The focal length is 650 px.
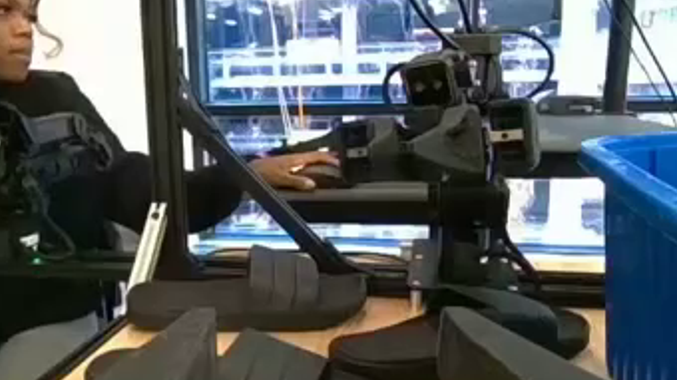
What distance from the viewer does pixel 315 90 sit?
11.796 feet

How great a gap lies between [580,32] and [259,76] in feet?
5.321

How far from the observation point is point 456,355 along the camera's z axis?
0.098 m

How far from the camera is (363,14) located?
3484 millimetres

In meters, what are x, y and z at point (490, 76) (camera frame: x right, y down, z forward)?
(0.141, -0.106, 0.636)

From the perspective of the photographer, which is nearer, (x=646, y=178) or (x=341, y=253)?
(x=646, y=178)

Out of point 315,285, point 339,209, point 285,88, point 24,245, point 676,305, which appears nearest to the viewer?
point 676,305

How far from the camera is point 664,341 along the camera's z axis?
0.411 meters

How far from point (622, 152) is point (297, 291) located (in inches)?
13.03

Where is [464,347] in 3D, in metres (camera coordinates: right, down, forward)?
(0.018, 0.023, 0.095)

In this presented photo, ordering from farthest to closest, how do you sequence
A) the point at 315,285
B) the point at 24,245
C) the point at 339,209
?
the point at 339,209
the point at 24,245
the point at 315,285

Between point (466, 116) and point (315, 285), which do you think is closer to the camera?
point (466, 116)

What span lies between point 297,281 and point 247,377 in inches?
9.35

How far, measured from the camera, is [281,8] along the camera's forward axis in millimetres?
3536

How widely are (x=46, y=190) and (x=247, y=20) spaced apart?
2.842m

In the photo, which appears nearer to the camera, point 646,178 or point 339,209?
point 646,178

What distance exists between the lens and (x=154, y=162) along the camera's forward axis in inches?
30.68

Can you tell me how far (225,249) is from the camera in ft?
2.911

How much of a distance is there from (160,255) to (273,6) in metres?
2.952

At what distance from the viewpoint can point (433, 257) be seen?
82.0 cm

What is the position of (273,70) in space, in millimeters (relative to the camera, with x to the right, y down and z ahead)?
(-368, -657, 3604)

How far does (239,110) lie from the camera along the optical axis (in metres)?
3.665

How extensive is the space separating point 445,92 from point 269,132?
3.085 meters
